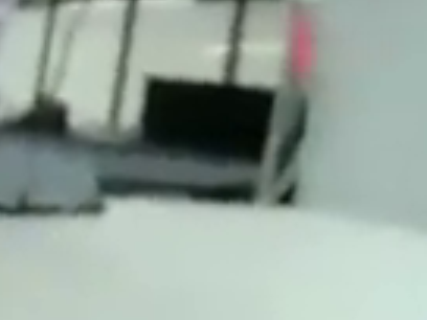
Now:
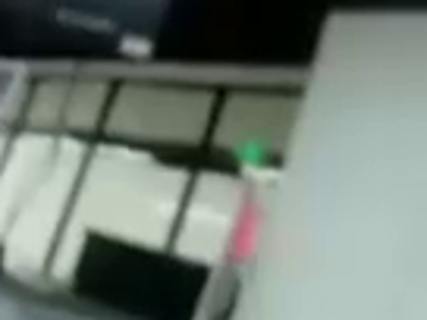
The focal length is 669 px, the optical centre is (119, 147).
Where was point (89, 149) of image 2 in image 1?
[131, 1]
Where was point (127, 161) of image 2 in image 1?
[171, 6]
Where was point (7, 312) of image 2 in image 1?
[82, 165]
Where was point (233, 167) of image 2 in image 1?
out of view
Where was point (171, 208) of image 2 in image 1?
[223, 45]
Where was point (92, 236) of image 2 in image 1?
[152, 81]
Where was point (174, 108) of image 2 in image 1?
out of view
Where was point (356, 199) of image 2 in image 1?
out of view
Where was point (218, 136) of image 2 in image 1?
out of view
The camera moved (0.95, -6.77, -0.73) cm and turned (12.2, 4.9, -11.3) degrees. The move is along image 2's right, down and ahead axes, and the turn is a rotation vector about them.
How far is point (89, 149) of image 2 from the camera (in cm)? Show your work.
Match in image 1: (131, 1)
Lens distortion: small
With the camera's turn undone = (131, 1) rotated by (-12.2, -4.9, 11.3) degrees = (88, 144)
Disparity in y = 144 - 149 = -5 px, too small to triangulate
Estimated depth ≈ 512.1 cm
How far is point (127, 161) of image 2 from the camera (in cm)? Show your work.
Match in image 1: (171, 6)
Lens distortion: small
With the camera's turn undone = (171, 6) rotated by (-12.2, -4.9, 11.3) degrees = (125, 157)
Disparity in y = 157 - 161 = -4 px, too small to triangulate
Estimated depth ≈ 486.0 cm
